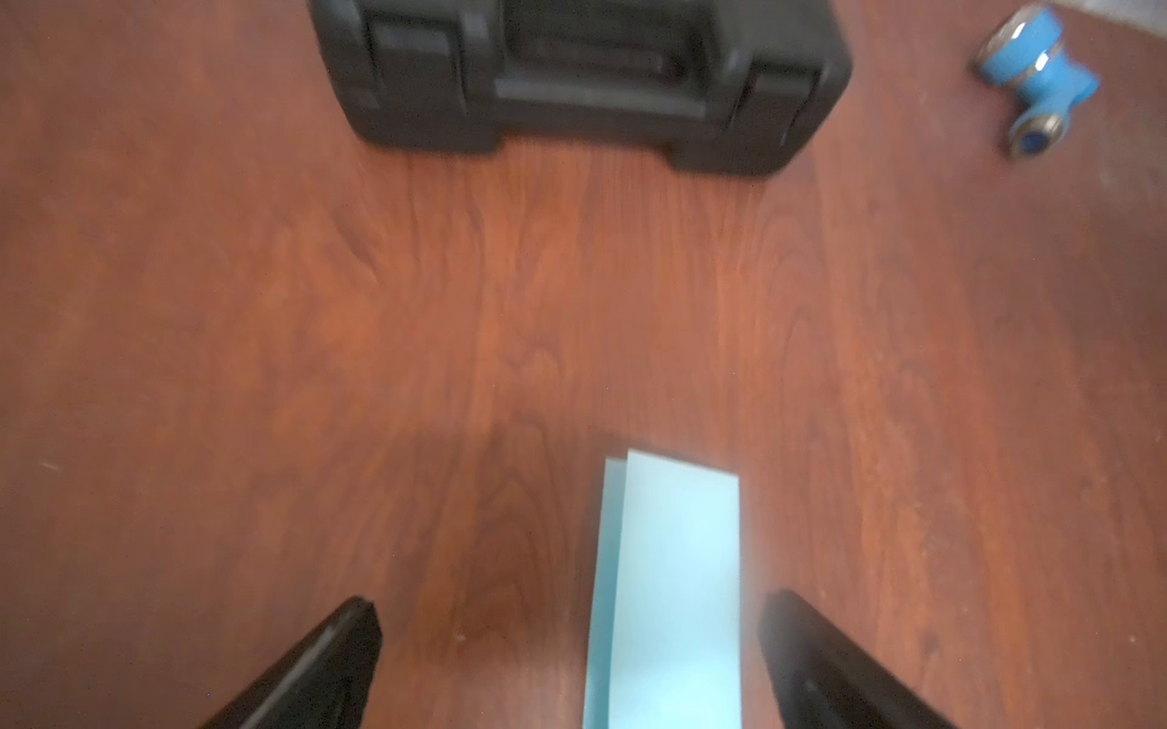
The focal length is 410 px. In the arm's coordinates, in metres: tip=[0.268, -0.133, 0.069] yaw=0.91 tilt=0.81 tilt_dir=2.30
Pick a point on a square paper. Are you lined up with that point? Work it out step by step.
Square paper: at (674, 567)
Going straight down, the gripper lands at: (543, 572)
Offset right in the image: about 0.045 m
Offset up in the image: about 0.002 m
Image right, in the arm's axes = (cos(yaw), sin(yaw)) = (cos(0.91), sin(0.91)) = (0.614, 0.790)
Image up, in the arm's axes = (-sin(yaw), cos(yaw)) = (-0.790, 0.614)
Move = offset right * image right + offset up * image up = 0.045 * (0.614, 0.790) + 0.002 * (-0.790, 0.614) = (0.026, 0.037) m
Target = tip + move = (0.268, -0.133) + (0.026, 0.037) = (0.294, -0.096) m
Length of the move = sqrt(0.026^2 + 0.037^2) = 0.045 m
Lined up (within 0.02 m)? 0.045 >= 0.02, so no
